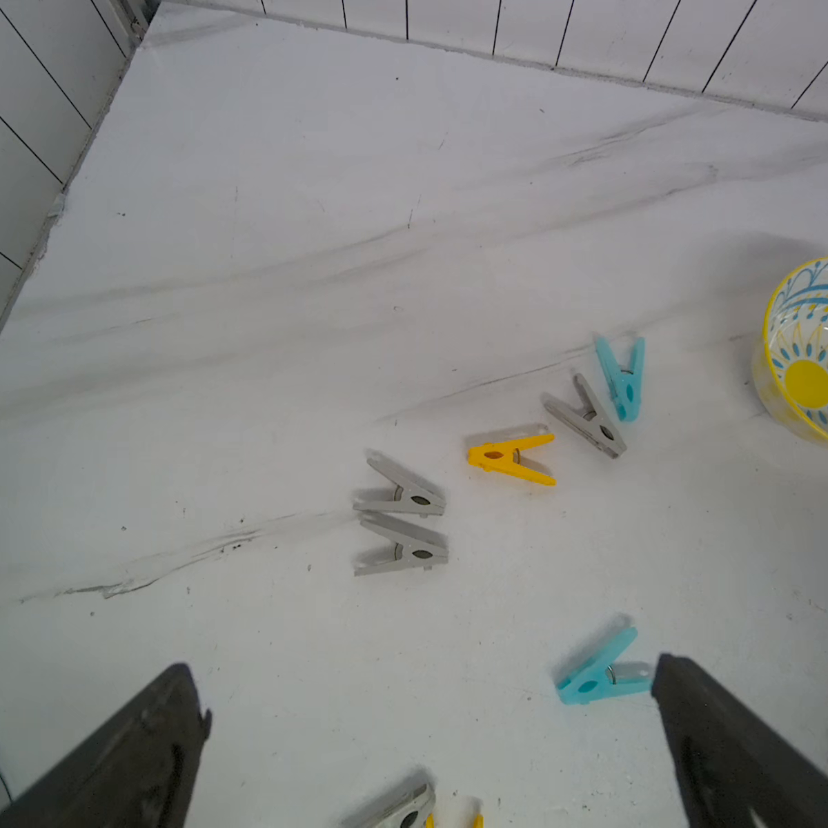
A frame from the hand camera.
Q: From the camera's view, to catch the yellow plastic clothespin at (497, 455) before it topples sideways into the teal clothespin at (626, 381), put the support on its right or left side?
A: Right
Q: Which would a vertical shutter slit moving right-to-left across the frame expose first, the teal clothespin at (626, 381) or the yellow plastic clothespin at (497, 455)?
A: The teal clothespin
